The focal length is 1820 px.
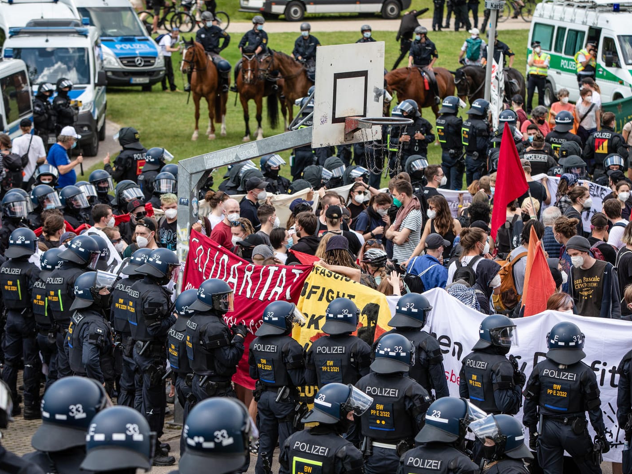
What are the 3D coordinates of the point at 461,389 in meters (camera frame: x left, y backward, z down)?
(-1.25, -15.55, 1.30)

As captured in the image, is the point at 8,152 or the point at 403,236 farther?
the point at 8,152

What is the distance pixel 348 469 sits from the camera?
12.6 meters

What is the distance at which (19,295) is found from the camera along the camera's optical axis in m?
19.8

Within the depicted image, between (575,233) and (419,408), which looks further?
(575,233)

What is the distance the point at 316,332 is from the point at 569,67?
32.9 metres

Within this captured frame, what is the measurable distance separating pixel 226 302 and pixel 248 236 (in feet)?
14.0

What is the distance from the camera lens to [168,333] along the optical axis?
17376 millimetres

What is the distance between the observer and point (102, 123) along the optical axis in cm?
4522

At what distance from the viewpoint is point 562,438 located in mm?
14968

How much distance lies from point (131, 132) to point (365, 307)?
1368 centimetres

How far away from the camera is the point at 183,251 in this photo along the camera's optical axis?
1959 centimetres

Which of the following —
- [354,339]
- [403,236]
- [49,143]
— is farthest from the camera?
[49,143]

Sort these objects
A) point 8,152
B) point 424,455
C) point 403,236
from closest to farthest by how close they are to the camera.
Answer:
point 424,455
point 403,236
point 8,152

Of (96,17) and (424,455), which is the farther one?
(96,17)

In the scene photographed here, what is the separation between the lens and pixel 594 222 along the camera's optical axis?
68.7ft

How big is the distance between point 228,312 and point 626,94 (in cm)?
2759

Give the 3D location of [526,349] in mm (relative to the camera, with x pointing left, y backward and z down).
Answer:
(-1957, -16859, 1045)

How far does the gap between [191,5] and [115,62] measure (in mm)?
10226

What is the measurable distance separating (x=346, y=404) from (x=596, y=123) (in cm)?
2494

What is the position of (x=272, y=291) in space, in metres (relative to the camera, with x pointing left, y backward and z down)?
(0.43, -18.14, 0.54)

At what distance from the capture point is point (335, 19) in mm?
71499

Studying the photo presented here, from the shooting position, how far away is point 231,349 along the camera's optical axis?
54.4 feet
